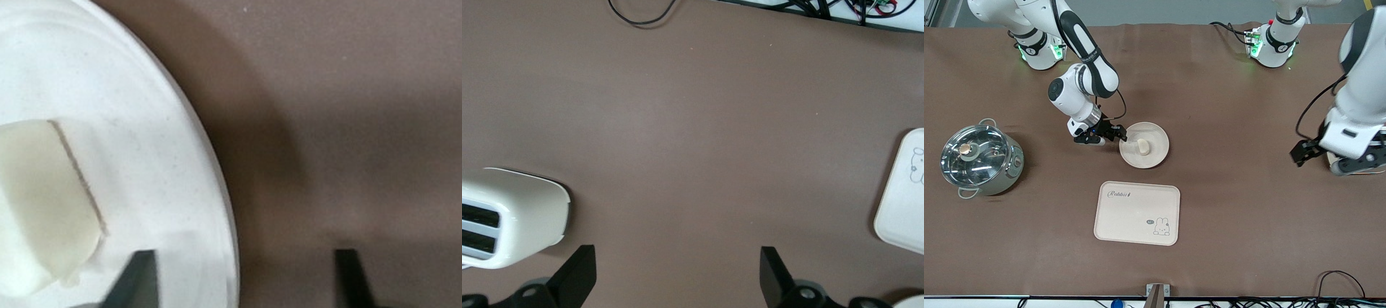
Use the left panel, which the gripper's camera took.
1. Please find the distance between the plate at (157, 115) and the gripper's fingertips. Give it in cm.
6.2 centimeters
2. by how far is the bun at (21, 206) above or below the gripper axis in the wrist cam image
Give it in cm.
up by 1.7 centimeters
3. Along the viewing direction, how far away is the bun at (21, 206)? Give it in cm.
17.8 centimeters
